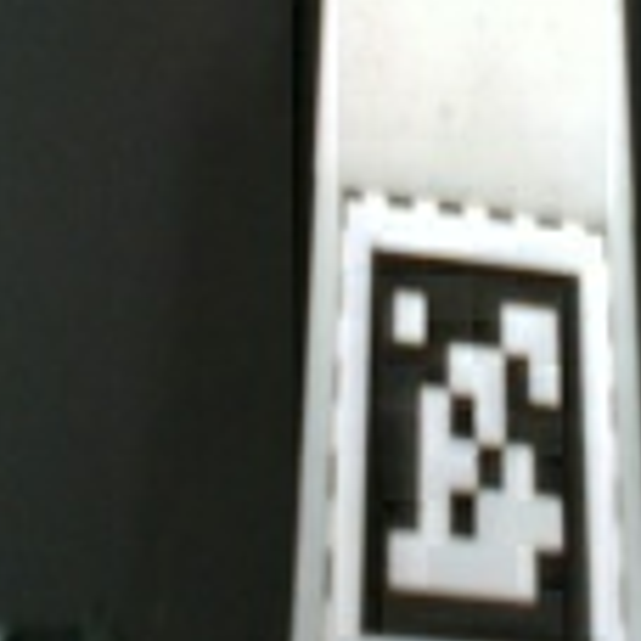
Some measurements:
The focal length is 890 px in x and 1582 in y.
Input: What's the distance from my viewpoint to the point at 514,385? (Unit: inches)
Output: Somewhere near 3.0 inches.
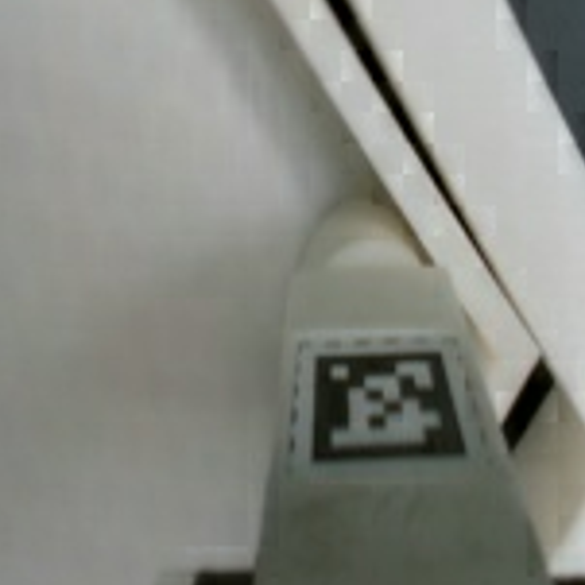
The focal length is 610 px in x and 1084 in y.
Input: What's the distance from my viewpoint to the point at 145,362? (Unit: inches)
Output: Somewhere near 6.1 inches.
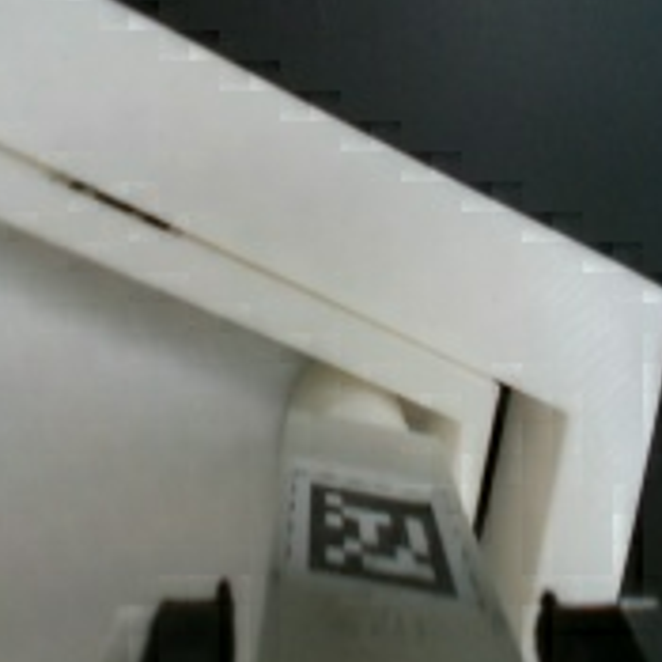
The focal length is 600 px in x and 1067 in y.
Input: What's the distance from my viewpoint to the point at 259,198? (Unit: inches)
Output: Somewhere near 4.6 inches.
